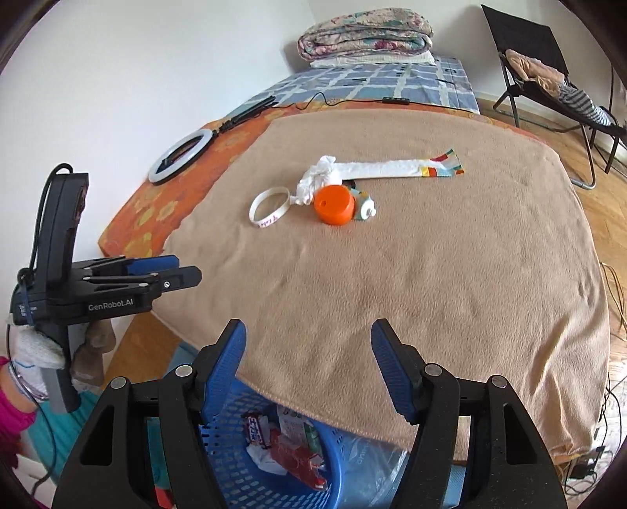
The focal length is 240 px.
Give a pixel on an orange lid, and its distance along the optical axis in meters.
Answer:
(333,204), 0.261 meters

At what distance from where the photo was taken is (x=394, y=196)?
278 mm

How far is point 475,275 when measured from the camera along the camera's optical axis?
195 mm

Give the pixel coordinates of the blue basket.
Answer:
(250, 477)

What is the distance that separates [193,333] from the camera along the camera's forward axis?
0.798ft

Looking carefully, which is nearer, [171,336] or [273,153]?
[273,153]

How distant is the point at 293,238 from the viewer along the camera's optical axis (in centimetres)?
28.1

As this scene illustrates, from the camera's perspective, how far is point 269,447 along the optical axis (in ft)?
1.13

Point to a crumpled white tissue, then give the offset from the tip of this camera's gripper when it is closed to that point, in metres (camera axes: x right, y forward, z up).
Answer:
(315, 180), offset (0.007, 0.151, 0.133)

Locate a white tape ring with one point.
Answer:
(270,206)

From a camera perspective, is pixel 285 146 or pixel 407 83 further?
pixel 407 83

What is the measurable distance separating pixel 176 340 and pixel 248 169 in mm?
539

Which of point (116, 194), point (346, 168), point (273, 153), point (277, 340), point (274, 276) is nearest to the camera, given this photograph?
point (277, 340)

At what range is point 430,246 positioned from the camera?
0.23 m

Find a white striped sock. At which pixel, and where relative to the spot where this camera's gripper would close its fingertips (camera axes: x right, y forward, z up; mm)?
[396, 168], offset (114, 159, 159)

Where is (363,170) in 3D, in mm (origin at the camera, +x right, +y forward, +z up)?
(72, 297, 119)

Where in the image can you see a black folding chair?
[528,38]

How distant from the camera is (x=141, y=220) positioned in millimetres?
480

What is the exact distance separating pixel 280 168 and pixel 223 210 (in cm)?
11.6

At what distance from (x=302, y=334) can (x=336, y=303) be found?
1.69 inches

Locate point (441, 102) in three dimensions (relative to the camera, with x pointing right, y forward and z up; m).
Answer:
(0.354, 0.470, 0.423)

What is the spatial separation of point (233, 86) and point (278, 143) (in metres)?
0.74

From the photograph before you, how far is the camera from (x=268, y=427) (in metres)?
0.36
